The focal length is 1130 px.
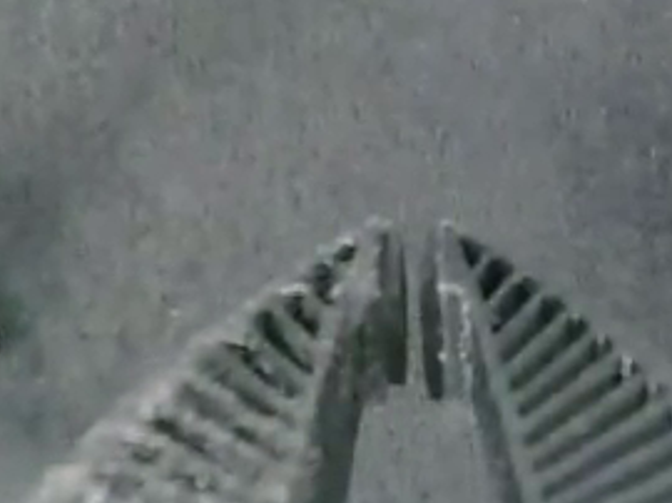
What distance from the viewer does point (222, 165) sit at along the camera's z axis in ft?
0.62

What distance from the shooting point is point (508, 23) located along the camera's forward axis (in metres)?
0.18

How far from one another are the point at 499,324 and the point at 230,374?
2.7 centimetres

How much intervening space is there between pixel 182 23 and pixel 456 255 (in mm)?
84

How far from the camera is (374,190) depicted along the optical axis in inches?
7.30

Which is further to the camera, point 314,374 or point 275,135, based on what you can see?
point 275,135

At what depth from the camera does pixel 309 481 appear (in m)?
0.10

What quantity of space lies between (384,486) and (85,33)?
0.09 m

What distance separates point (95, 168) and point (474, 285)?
9.1 cm

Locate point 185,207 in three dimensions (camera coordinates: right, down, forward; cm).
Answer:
(-2.4, -0.7, 18.9)

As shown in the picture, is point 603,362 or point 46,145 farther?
point 46,145

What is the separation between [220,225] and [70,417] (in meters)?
0.04

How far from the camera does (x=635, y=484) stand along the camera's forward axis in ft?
0.30

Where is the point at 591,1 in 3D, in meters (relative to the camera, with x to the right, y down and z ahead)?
(0.042, -0.041, 0.182)

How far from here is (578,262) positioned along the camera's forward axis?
0.18 meters

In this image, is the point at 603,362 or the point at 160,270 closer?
the point at 603,362

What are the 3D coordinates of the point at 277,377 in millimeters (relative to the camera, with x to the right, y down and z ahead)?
(-5, 11, 106)

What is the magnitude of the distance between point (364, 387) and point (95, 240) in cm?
8.5

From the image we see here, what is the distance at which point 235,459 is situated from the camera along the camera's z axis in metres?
0.10

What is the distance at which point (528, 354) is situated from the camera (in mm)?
108

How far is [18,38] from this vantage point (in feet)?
0.64
